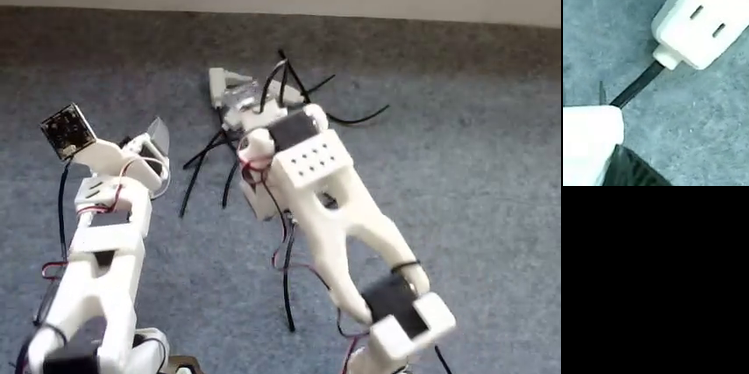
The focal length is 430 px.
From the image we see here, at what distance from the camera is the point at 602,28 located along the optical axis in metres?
0.190

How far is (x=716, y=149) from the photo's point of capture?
0.220m

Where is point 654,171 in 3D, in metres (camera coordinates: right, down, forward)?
(-0.001, 0.021, 0.117)

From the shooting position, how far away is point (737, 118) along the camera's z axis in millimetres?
214

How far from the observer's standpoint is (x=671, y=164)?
0.221 meters

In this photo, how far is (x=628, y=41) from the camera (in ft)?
0.636

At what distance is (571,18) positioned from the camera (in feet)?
0.614

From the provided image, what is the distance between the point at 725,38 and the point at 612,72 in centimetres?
5.4

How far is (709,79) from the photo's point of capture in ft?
0.673

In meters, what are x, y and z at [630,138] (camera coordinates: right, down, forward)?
(-0.013, 0.022, 0.213)

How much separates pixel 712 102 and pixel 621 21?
0.190 feet

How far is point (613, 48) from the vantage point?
19.5 cm

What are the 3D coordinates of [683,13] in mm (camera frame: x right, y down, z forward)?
(11, -31, 168)

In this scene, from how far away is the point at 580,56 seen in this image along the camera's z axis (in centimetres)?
19.4
